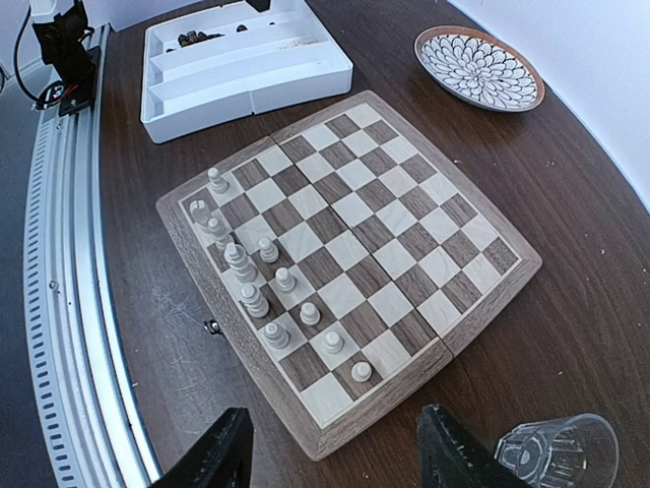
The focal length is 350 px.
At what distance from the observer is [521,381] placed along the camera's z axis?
0.908 feet

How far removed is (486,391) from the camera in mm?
273

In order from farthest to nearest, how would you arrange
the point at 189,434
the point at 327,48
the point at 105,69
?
the point at 105,69 → the point at 327,48 → the point at 189,434

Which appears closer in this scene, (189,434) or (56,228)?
(189,434)

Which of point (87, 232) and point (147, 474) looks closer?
point (147, 474)

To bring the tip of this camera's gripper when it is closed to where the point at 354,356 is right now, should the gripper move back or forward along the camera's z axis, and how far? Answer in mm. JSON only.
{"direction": "forward", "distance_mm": 172}

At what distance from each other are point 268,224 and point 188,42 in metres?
0.389

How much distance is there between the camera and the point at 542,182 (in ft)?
1.244

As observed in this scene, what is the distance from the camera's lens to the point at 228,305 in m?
0.280

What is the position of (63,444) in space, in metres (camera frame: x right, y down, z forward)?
(-0.264, 0.201, 0.228)

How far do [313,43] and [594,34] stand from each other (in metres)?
0.459

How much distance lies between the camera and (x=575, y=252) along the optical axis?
13.28 inches

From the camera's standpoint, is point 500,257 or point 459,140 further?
point 459,140

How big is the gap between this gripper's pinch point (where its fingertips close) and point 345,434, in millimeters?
173

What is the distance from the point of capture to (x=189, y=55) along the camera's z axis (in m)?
0.446

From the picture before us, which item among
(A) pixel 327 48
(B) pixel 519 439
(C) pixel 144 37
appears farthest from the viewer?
(C) pixel 144 37

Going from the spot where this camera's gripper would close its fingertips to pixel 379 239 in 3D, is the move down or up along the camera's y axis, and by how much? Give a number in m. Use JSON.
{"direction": "up", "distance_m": 0.056}

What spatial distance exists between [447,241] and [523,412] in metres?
0.183

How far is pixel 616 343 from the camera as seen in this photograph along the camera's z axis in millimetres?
289

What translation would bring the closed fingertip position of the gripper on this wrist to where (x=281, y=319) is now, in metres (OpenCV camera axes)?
(-0.041, 0.009, 0.184)

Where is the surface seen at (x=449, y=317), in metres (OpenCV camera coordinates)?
(0.102, 0.065, 0.279)

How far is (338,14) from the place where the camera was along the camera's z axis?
1.745 ft

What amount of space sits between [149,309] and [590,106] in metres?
0.695

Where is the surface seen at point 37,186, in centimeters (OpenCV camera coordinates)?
(-41.1, -7.7, 35.8)

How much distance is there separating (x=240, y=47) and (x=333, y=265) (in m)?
0.392

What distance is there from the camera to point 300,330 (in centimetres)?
27.3

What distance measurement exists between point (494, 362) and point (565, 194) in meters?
0.247
